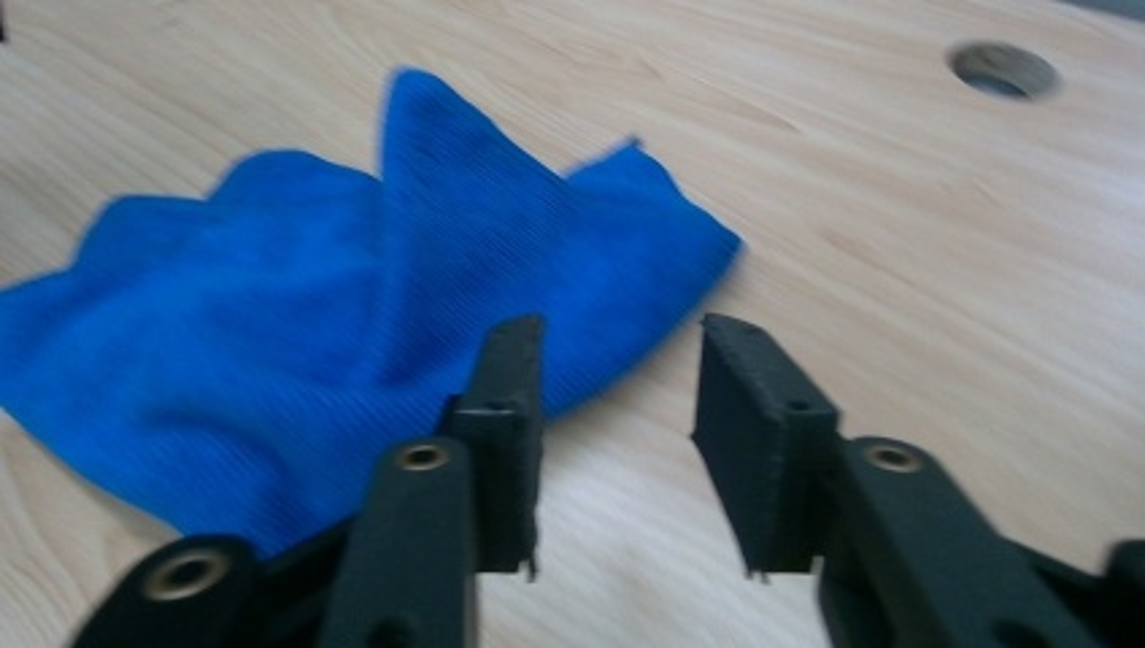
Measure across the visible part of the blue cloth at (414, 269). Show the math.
Real span ≈ 22.0 cm
Opposite edges: (49, 447), (647, 157)
Span in the image = √((647 - 49)² + (447 - 157)²) = 665 px
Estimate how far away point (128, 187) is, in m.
0.248
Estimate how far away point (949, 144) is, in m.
0.256
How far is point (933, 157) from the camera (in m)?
0.252
